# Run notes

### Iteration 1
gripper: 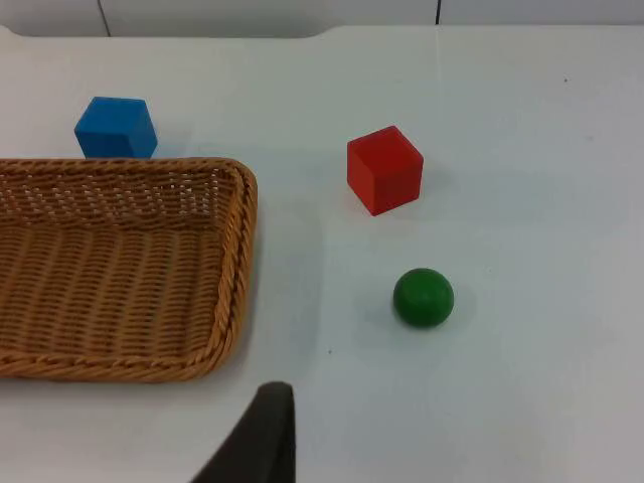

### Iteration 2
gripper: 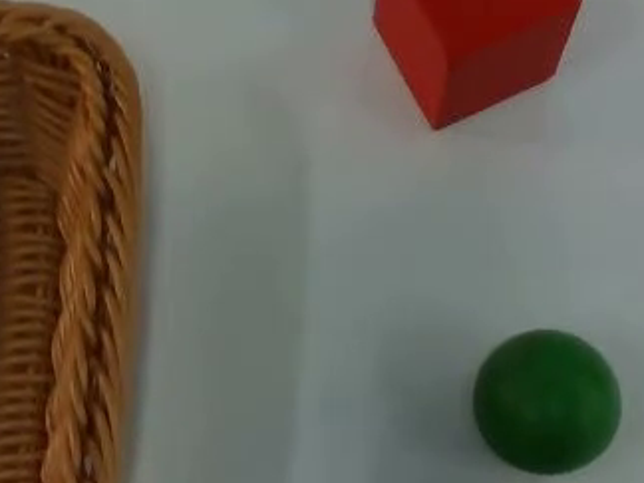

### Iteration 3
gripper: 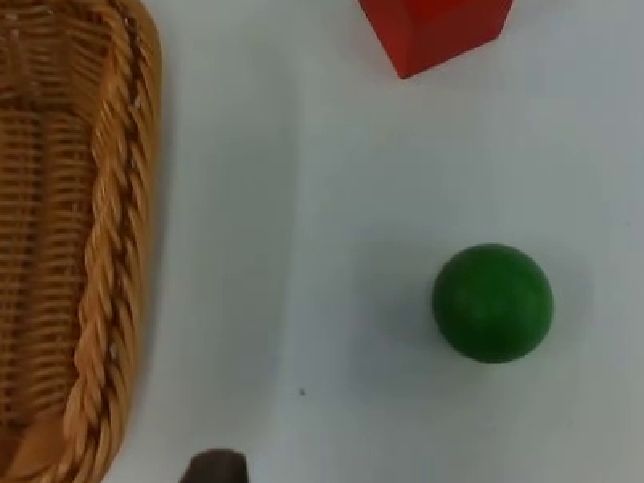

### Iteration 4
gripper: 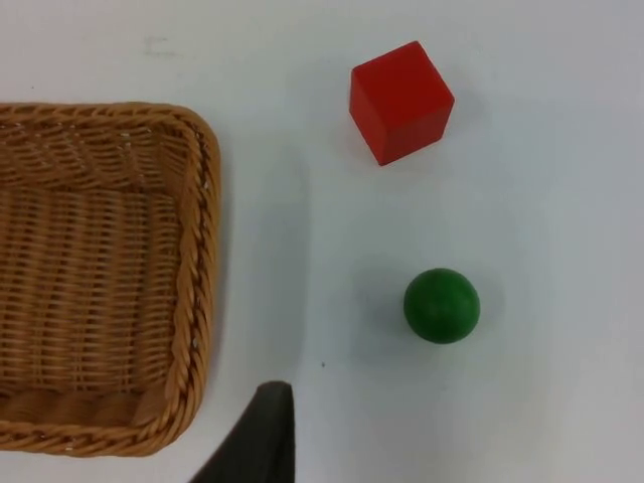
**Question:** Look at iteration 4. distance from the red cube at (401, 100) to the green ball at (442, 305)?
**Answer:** 13 centimeters.

